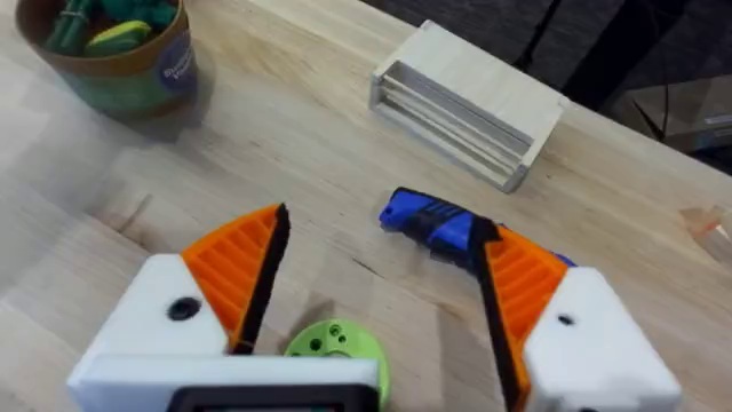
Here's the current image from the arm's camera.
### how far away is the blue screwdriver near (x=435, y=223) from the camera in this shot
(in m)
0.381 m

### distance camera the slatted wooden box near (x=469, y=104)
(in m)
0.428 m

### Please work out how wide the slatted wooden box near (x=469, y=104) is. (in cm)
11.7 cm

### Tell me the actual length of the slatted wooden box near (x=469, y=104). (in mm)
182 mm

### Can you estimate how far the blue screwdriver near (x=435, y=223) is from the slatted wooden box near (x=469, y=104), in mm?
135 mm

